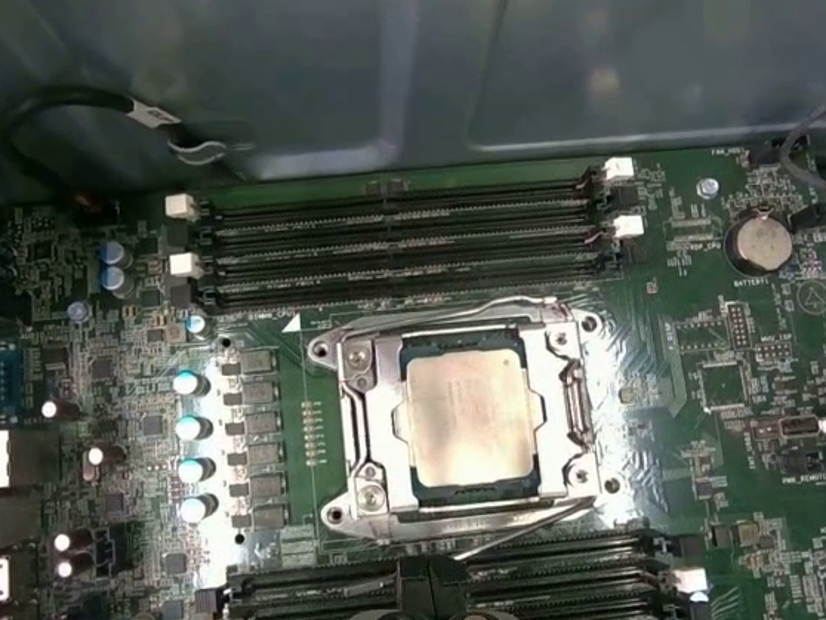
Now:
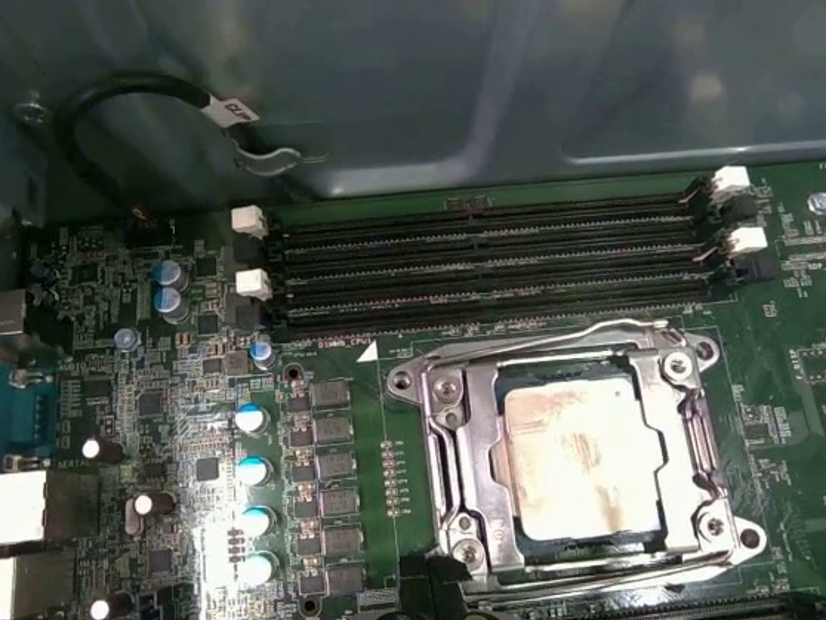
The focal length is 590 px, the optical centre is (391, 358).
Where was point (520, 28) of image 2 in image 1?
[403, 48]
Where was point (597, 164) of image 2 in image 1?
[503, 151]
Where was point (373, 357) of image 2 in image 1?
[296, 328]
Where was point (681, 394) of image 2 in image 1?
[563, 363]
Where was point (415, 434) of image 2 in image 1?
[331, 395]
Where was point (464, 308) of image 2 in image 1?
[377, 284]
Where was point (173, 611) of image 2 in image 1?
[126, 543]
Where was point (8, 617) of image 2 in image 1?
out of view
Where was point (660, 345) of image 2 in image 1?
[549, 319]
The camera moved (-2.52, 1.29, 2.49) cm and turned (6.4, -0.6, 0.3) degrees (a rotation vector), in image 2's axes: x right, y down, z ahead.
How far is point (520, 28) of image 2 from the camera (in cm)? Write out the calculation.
Same point in image 1: (403, 48)
Lens distortion: small
Corrected for the turn = (403, 48) rotated by (-6.4, 0.6, -0.3) degrees = (407, 128)
Shift in x = 407 - 520 = -113 px
Pixels from centre = 407 - 391 = 16 px
Depth = (focal length * move right - pixels from centre * move ahead) / shift = (590 * (-2.52) - 16 * 2.49) / (-113) = (-1486.8 - 39.84) / (-113) = -1526.64 / (-113) = 13.5 cm
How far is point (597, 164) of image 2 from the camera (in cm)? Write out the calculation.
Same point in image 1: (503, 151)
Lens distortion: small
Corrected for the turn = (503, 151) rotated by (-6.4, 0.6, -0.3) degrees = (505, 222)
Shift in x = 505 - 597 = -92 px
Pixels from centre = 505 - 391 = 114 px
Depth = (focal length * move right - pixels from centre * move ahead) / shift = (590 * (-2.52) - 114 * 2.49) / (-92) = (-1486.8 - 283.86) / (-92) = -1770.66 / (-92) = 19.2 cm
